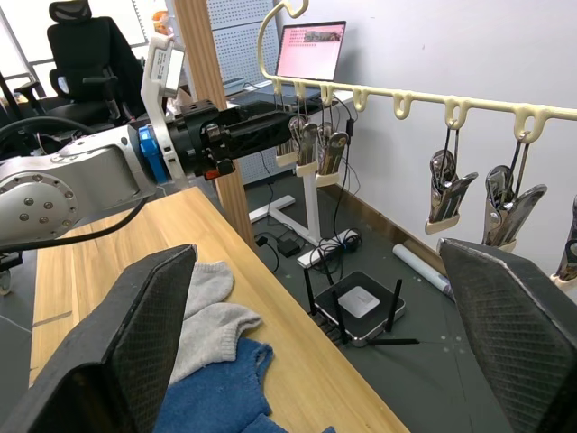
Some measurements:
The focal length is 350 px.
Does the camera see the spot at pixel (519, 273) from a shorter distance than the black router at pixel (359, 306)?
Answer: yes
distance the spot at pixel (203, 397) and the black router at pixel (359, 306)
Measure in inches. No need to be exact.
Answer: 35 in
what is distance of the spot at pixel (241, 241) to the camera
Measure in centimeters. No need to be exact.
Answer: 54 cm
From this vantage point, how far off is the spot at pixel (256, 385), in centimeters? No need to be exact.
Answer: 33 cm
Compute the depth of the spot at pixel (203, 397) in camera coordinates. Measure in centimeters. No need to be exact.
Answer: 33 cm
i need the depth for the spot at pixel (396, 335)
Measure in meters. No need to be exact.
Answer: 1.09 m
